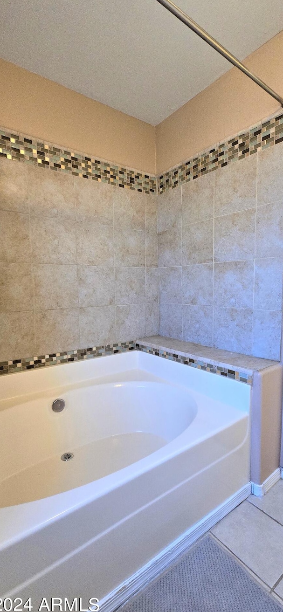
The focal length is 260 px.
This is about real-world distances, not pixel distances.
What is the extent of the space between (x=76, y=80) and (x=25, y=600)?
8.22ft

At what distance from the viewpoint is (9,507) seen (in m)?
0.80

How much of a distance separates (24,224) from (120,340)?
1.09m

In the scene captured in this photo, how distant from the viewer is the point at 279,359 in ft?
4.93

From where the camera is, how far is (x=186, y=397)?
1581mm

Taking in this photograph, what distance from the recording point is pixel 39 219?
170 centimetres

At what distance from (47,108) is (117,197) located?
2.26 ft

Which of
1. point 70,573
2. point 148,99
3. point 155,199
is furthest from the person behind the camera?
point 155,199

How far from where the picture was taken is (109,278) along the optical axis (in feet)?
6.66

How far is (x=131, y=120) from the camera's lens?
7.02 ft

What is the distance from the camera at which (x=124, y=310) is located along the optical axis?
214cm

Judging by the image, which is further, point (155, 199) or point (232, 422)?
point (155, 199)

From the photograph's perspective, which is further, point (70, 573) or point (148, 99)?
point (148, 99)

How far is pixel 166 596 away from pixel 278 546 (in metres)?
0.53

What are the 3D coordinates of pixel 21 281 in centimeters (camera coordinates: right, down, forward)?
(-75, -15, 164)

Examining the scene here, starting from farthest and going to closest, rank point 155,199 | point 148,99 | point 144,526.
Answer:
1. point 155,199
2. point 148,99
3. point 144,526

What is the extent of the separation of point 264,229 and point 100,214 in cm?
113

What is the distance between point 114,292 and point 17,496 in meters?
1.37

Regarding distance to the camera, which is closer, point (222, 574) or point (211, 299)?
point (222, 574)

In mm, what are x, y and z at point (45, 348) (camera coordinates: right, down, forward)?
(-649, 290, 1772)

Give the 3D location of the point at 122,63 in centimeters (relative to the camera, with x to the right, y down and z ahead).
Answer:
(-11, -147, 163)

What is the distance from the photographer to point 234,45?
5.02 feet

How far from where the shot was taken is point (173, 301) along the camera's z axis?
2.20 m
